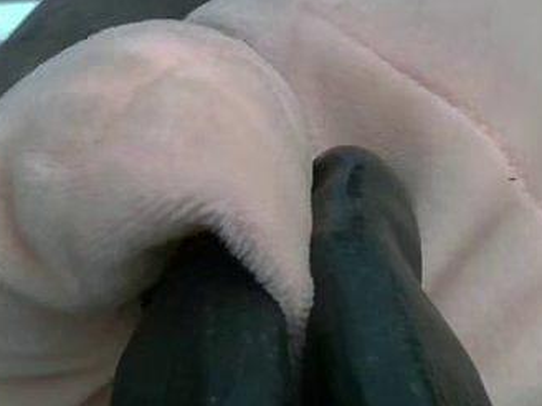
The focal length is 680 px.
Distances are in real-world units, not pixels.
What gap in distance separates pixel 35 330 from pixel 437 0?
81 millimetres

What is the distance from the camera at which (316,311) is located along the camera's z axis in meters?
0.063

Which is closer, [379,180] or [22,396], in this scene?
[379,180]

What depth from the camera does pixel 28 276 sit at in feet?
0.246

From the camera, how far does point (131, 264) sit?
0.217 ft

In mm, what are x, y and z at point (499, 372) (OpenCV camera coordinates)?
(29, 22, 89)

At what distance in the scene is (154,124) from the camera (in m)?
0.064

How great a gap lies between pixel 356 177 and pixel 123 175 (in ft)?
0.106

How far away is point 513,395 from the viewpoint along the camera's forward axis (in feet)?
0.291

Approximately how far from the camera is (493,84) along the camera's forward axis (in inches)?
4.20

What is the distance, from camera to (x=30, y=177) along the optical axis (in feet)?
0.222

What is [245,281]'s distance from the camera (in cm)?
6.1

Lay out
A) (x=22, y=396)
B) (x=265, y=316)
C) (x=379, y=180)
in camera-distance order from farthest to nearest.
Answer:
(x=22, y=396) → (x=379, y=180) → (x=265, y=316)

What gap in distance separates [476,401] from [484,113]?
0.056 meters

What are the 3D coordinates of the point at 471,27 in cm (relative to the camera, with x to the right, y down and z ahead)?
(3.3, -2.9, 11.0)

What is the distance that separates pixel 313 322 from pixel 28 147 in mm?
35

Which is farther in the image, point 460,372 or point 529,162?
point 529,162

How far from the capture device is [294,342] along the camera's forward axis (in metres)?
0.062

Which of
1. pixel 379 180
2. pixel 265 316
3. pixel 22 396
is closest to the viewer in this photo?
pixel 265 316

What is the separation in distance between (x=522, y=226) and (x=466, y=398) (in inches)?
1.73

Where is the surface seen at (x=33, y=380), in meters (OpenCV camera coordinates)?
(-0.037, 0.028, 0.104)

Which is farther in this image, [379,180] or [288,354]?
[379,180]
